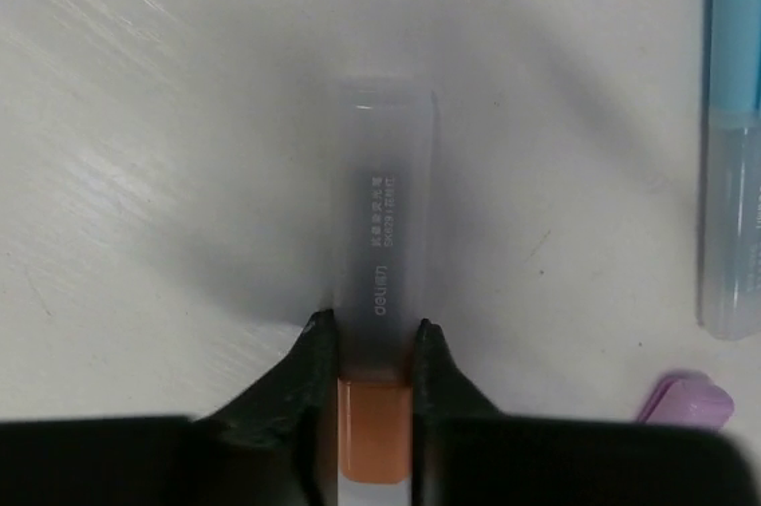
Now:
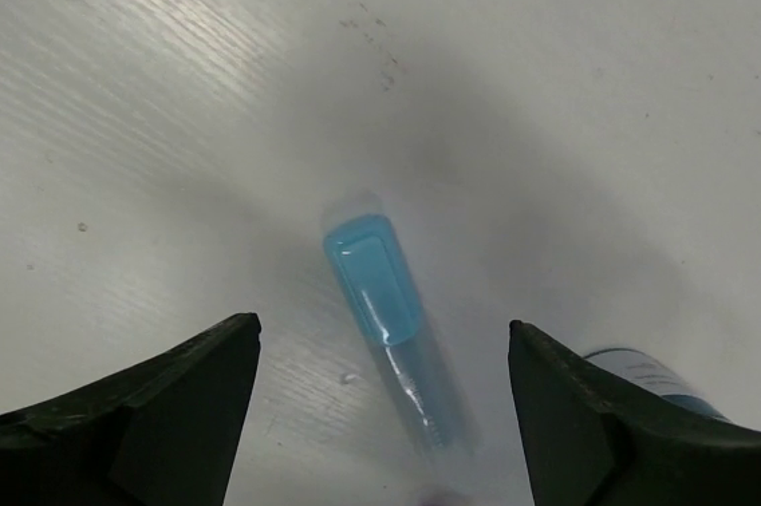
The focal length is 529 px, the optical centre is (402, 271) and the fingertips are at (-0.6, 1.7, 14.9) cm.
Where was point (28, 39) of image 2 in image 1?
out of view
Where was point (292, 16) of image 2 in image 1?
out of view
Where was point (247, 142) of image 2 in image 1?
out of view
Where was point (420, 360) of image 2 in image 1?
out of view
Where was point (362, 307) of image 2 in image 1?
out of view
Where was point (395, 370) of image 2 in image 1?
[742, 170]
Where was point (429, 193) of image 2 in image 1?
out of view
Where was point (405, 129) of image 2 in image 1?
out of view
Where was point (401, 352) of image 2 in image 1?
out of view
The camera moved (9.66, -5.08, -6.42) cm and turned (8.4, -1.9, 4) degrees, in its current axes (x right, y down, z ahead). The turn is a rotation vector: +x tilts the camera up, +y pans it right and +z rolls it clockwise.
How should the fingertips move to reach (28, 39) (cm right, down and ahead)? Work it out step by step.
Same point in image 1: out of view, so can't triangulate
Depth: about 15.6 cm
Right of the camera: about -11.2 cm
Down from the camera: about -7.0 cm
From the fingertips = (right, down, depth) - fingertips = (-11.2, -7.0, 15.6) - (-0.6, 1.7, 14.9) = (-10.6, -8.7, 0.7) cm
Would the fingertips close on that exact spot? no
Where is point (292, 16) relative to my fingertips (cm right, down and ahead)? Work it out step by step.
Same point in image 1: out of view, so can't triangulate
Depth: about 16.7 cm
Right of the camera = (x - centre x) * depth / focal length = (292 - 402) * 16.7 / 529 = -3.5 cm
Down from the camera = (y - centre y) * depth / focal length = (16 - 271) * 16.7 / 529 = -8.1 cm
From the fingertips = (right, down, depth) - fingertips = (-3.5, -8.1, 16.7) - (-0.6, 1.7, 14.9) = (-2.9, -9.8, 1.8) cm
Would the fingertips close on that exact spot? no
